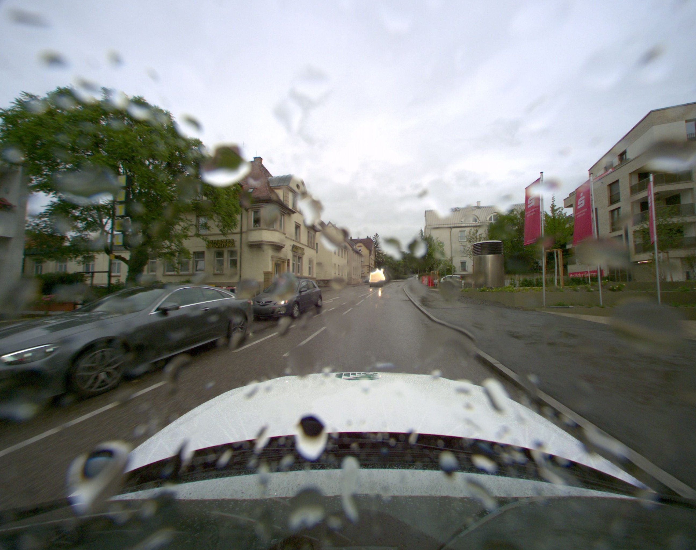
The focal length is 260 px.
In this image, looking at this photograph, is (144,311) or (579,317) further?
(579,317)

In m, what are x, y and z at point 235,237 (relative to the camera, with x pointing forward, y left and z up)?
(22.93, 10.37, 3.09)

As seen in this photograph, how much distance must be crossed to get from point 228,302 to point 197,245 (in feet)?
69.7

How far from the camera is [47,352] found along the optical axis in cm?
305

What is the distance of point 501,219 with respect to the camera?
141 ft

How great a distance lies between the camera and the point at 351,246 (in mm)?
52845

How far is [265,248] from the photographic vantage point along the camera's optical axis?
2222 centimetres

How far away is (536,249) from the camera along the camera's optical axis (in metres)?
39.1

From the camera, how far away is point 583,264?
109ft

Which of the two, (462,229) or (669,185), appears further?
(462,229)

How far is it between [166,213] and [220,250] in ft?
31.8

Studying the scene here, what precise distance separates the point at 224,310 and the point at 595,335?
8.80 meters

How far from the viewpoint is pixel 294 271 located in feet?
90.2

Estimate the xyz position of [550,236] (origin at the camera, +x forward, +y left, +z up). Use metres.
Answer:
(14.38, -10.92, 2.01)

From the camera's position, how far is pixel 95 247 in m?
18.6

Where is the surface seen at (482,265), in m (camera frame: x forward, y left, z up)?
(16.41, -8.20, 0.52)

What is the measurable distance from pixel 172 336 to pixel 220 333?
3.98 feet

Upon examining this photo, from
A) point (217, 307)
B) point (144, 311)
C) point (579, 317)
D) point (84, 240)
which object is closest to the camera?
point (144, 311)

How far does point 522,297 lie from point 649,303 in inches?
232

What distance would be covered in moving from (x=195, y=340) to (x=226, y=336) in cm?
100

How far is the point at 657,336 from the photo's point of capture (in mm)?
6211

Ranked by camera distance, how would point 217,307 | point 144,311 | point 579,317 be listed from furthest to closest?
point 579,317
point 217,307
point 144,311

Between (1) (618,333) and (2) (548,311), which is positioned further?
(2) (548,311)
